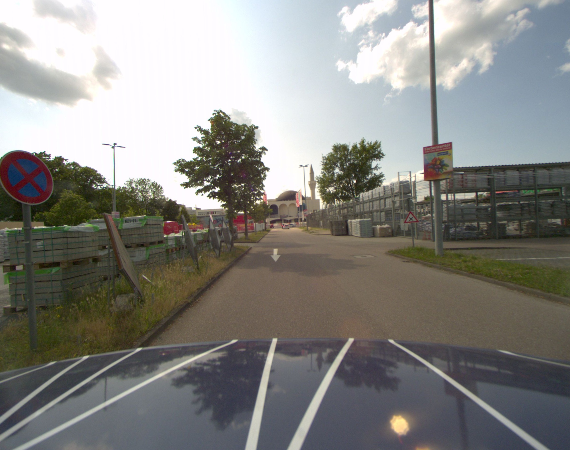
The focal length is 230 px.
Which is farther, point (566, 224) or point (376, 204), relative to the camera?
point (376, 204)

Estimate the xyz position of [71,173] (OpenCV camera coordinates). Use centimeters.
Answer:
(-5339, -1280, 5387)

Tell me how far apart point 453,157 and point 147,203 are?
8102 centimetres

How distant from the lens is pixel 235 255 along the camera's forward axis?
418 inches

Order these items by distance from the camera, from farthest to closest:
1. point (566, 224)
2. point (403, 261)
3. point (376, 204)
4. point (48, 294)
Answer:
point (376, 204)
point (566, 224)
point (403, 261)
point (48, 294)

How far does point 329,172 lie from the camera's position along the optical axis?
64.2 metres

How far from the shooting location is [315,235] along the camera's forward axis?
28.5 metres

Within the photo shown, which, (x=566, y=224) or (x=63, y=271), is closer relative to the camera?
(x=63, y=271)

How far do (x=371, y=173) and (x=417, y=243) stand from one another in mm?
45588

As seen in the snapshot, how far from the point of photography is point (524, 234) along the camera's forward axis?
15.4 meters

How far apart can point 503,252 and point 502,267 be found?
17.1 ft

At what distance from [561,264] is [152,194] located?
271 feet

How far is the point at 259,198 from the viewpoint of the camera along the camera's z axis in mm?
20898

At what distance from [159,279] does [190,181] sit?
797 cm

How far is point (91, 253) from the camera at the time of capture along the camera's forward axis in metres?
4.60

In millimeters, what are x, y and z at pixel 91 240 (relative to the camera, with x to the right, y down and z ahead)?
(-4150, 341, 4625)

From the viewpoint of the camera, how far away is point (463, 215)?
14975mm

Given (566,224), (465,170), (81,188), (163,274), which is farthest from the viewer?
(81,188)

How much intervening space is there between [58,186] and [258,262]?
222 feet

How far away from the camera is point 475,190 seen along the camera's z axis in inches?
592

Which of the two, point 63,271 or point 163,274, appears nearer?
point 63,271

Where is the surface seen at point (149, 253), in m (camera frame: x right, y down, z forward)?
(-4.20, 0.87, 6.74)

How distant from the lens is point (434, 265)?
740 cm
